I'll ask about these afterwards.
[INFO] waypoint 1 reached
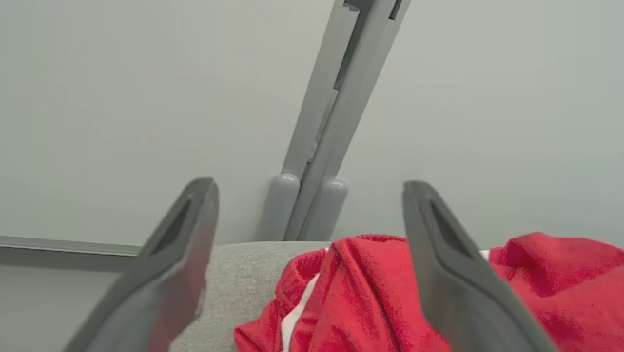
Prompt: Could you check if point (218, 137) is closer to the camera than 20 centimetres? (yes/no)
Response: no

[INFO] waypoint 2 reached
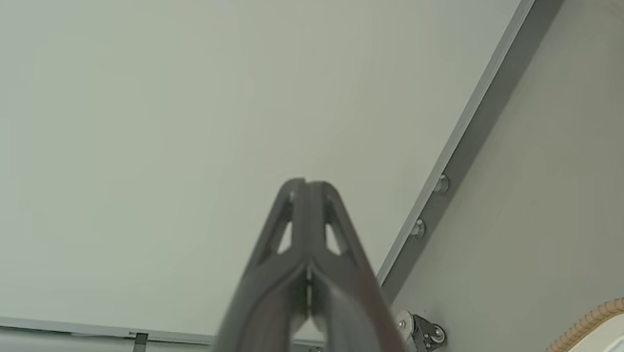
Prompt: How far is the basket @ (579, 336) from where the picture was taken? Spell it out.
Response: forty centimetres

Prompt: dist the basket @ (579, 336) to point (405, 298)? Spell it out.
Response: fifty-four centimetres

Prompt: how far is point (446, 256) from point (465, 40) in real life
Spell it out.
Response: thirty-seven centimetres

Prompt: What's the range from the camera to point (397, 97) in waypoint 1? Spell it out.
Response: fifty-eight centimetres

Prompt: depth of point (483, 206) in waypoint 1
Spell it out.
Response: seventy-three centimetres

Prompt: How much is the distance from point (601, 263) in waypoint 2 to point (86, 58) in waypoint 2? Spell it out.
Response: sixty-seven centimetres

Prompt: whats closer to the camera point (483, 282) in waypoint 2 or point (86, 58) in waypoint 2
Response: point (86, 58) in waypoint 2

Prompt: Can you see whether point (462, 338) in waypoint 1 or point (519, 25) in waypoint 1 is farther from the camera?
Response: point (519, 25) in waypoint 1

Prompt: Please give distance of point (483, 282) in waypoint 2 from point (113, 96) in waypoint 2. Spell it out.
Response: sixty centimetres

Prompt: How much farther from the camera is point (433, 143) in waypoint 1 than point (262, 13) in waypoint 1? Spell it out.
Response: fifteen centimetres

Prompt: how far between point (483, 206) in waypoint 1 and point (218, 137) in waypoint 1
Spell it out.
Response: forty-two centimetres

